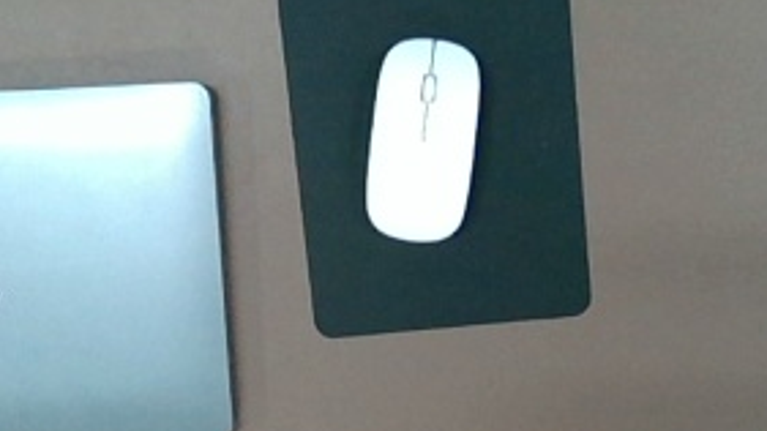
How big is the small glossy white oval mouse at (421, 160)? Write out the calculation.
True size ≈ 11.5 cm
Endpoints: (413, 242), (433, 38)
Apparent size = √((433 − 413)² + (242 − 38)²) = 205 px
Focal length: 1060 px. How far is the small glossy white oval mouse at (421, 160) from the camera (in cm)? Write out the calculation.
Distance = focal length × true size ÷ apparent size = 1060 × 11.5 ÷ 205 = 59.5 cm
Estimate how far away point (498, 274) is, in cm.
62.6
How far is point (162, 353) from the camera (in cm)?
63.2
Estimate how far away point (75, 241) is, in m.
0.621
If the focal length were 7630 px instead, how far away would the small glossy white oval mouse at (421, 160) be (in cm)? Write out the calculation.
Distance = focal length × true size ÷ apparent size = 7630 × 11.5 ÷ 205 = 428.0 cm
